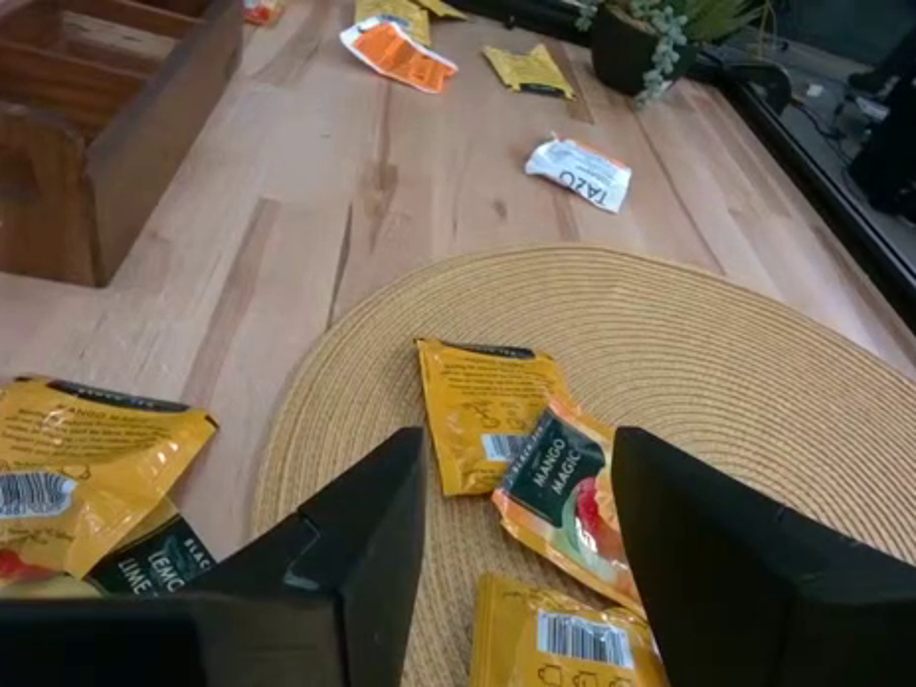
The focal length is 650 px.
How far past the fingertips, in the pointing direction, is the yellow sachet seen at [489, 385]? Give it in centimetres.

13.5

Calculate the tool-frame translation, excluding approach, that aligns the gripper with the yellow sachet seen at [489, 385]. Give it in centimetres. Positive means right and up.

(-0.4, -4.5)

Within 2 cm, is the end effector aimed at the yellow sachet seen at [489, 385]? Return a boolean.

false

